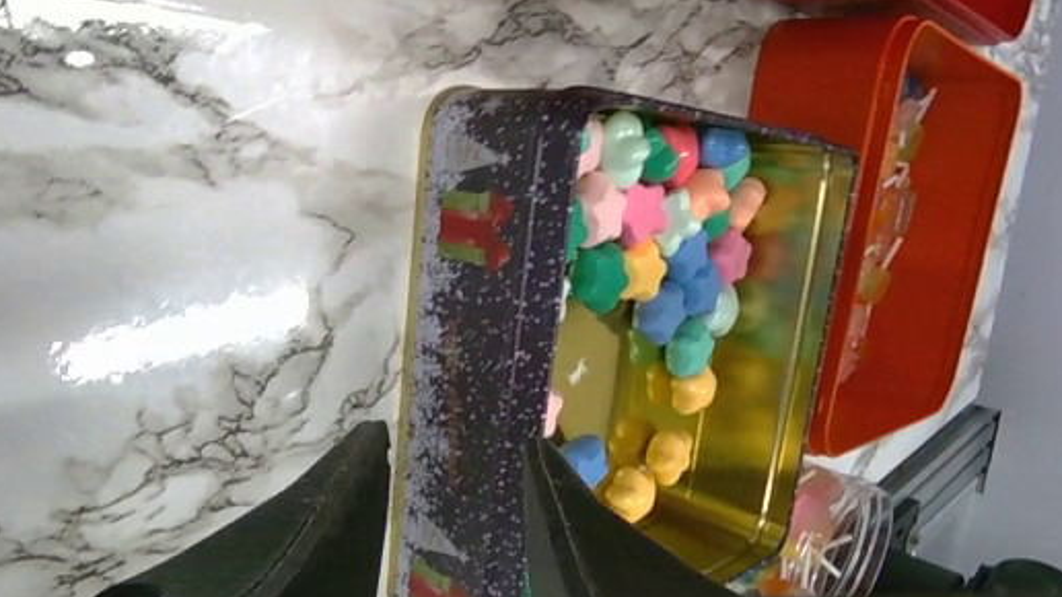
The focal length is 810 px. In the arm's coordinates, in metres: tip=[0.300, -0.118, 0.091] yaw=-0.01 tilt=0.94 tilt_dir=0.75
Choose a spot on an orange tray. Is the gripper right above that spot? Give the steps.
Orange tray: pixel (826, 73)
Where the gripper would land: (244, 364)
Gap right in the picture ≈ 0.242 m
Gap up in the picture ≈ 0.074 m
Picture right, in the arm's axes = (cos(yaw), sin(yaw)) = (cos(-0.01), sin(-0.01)) = (1.000, -0.010)
Picture up, in the arm's axes = (-sin(yaw), cos(yaw)) = (0.010, 1.000)
Move = gap right × picture right + gap up × picture up = 0.242 × (1.000, -0.010) + 0.074 × (0.010, 1.000) = (0.243, 0.072) m
Goal = tip + move = (0.300, -0.118) + (0.243, 0.072) = (0.543, -0.046) m
Length of the move = √(0.243² + 0.072²) = 0.253 m
Lined up (within 0.02 m)? 0.253 ≥ 0.02, so no
